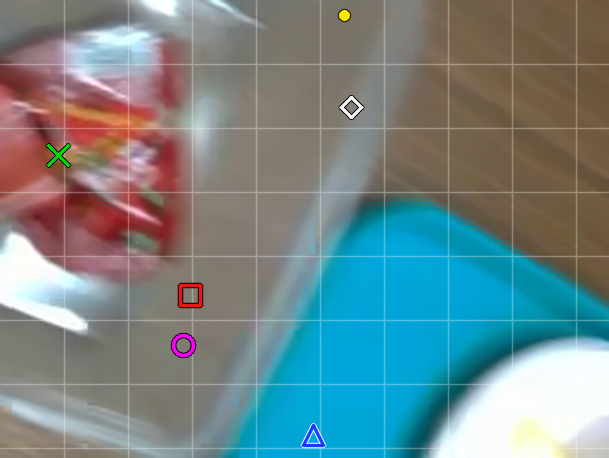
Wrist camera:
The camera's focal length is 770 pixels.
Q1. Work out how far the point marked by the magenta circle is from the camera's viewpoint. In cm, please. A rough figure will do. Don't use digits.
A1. Thirty-five centimetres.

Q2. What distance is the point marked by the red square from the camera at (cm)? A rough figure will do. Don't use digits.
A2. Thirty-four centimetres.

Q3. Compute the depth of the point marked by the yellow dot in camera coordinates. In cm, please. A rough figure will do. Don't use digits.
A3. Twenty-eight centimetres.

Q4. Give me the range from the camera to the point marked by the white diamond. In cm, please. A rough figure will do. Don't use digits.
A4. Twenty-six centimetres.

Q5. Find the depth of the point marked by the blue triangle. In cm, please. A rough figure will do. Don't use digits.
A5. Thirty-eight centimetres.

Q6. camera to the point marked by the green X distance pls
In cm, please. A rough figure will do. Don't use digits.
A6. Twenty-seven centimetres.

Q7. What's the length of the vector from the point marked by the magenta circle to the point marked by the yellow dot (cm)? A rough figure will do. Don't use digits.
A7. Sixteen centimetres.

